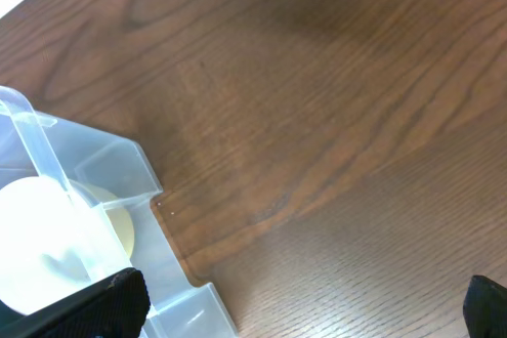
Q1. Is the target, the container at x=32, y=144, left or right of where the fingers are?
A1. Left

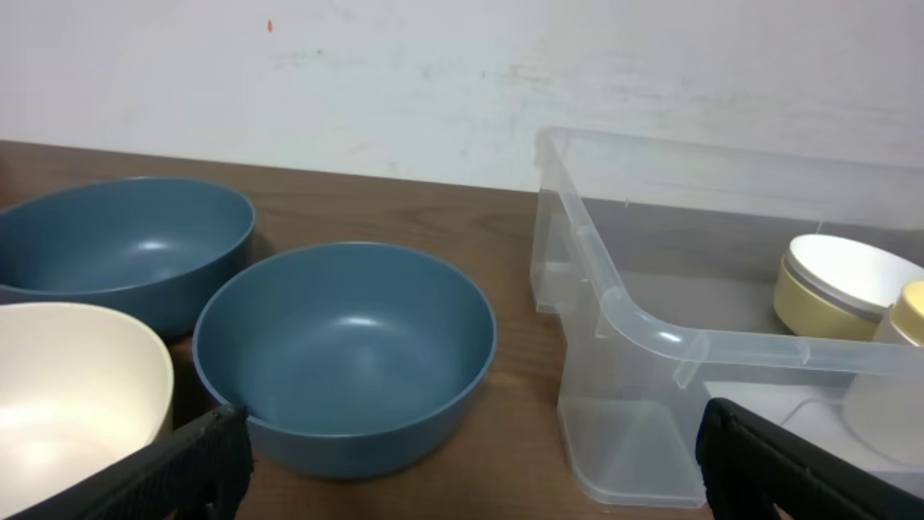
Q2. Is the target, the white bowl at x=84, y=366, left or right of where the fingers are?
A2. Left

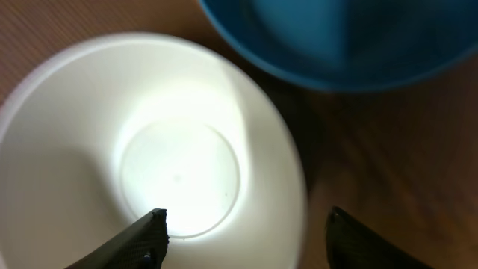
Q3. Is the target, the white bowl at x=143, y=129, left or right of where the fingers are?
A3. Left

